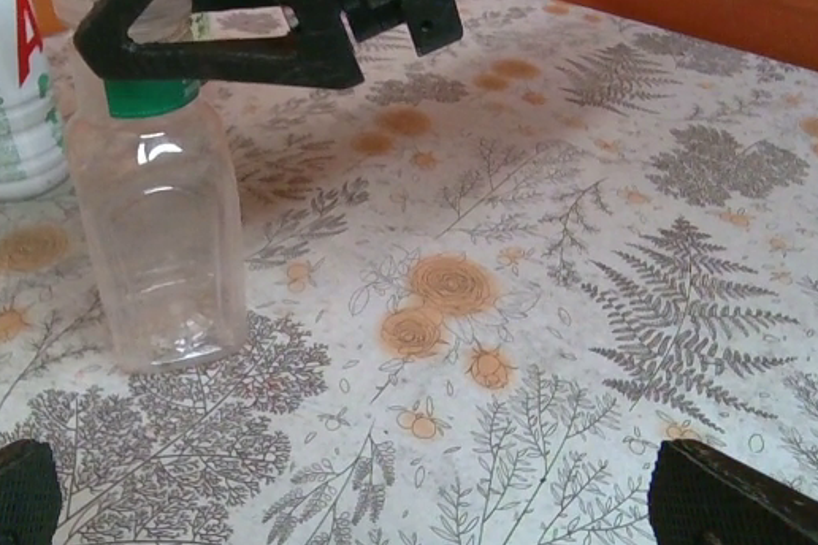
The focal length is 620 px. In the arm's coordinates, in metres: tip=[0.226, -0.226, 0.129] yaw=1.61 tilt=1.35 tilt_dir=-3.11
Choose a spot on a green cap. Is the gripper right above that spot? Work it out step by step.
Green cap: pixel (135, 100)
Spot straight below the gripper: below the picture
Error right in the picture ≈ -0.069 m
Error up in the picture ≈ 0.130 m
Picture right, in the arm's axes = (cos(yaw), sin(yaw)) = (cos(1.61), sin(1.61)) = (-0.039, 0.999)
Picture up, in the arm's axes = (-sin(yaw), cos(yaw)) = (-0.999, -0.039)
Move = error right × picture right + error up × picture up = -0.069 × (-0.039, 0.999) + 0.130 × (-0.999, -0.039) = (-0.127, -0.074) m
Target = tip + move = (0.226, -0.226) + (-0.127, -0.074) = (0.099, -0.300) m
Length of the move = √((-0.127)² + (-0.074)²) = 0.147 m
Lined up (within 0.02 m)? 0.147 ≥ 0.02, so no
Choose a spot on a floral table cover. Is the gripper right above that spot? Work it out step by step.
Floral table cover: pixel (550, 251)
Spot straight below the gripper: below the picture
Error right in the picture ≈ 0.115 m
Error up in the picture ≈ 0.213 m
Picture right, in the arm's axes = (cos(yaw), sin(yaw)) = (cos(1.61), sin(1.61)) = (-0.039, 0.999)
Picture up, in the arm's axes = (-sin(yaw), cos(yaw)) = (-0.999, -0.039)
Move = error right × picture right + error up × picture up = 0.115 × (-0.039, 0.999) + 0.213 × (-0.999, -0.039) = (-0.217, 0.107) m
Target = tip + move = (0.226, -0.226) + (-0.217, 0.107) = (0.009, -0.119) m
Length of the move = √((-0.217)² + 0.107²) = 0.242 m
Lined up (within 0.02 m)? 0.242 ≥ 0.02, so no
